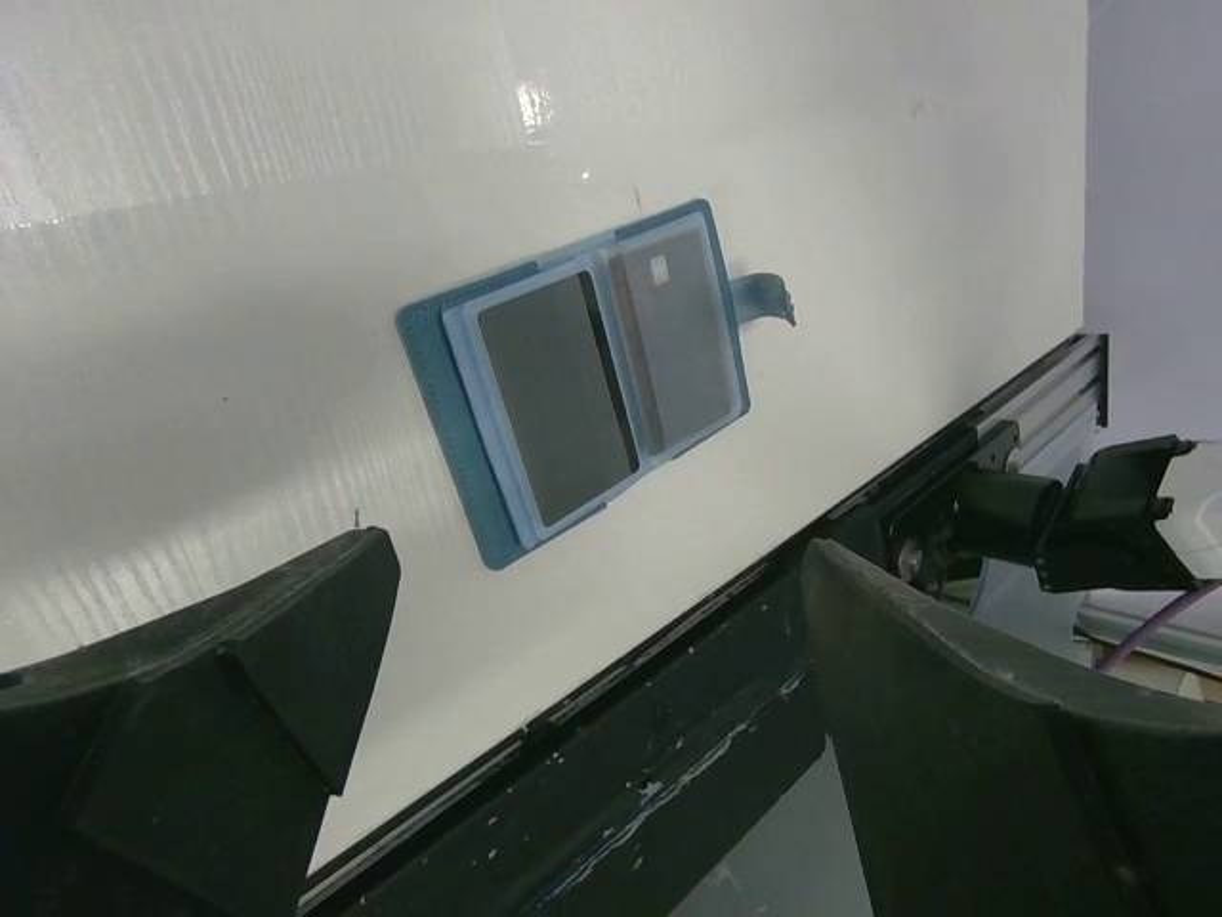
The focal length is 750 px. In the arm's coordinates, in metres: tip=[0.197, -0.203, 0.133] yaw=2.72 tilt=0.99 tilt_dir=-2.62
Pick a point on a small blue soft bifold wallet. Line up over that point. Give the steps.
Small blue soft bifold wallet: at (583, 363)
Where the gripper would land: (353, 470)
Offset right in the picture ≈ 0.088 m
Offset up in the picture ≈ 0.034 m
Picture right, in the arm's axes = (cos(yaw), sin(yaw)) = (cos(2.72), sin(2.72)) = (-0.912, 0.409)
Picture up, in the arm's axes = (-sin(yaw), cos(yaw)) = (-0.409, -0.912)
Move = offset right × picture right + offset up × picture up = 0.088 × (-0.912, 0.409) + 0.034 × (-0.409, -0.912) = (-0.094, 0.005) m
Target = tip + move = (0.197, -0.203) + (-0.094, 0.005) = (0.103, -0.198) m
Distance to move = √((-0.094)² + 0.005²) = 0.094 m
Lined up before the move (within 0.02 m)? 0.094 ≥ 0.02, so no
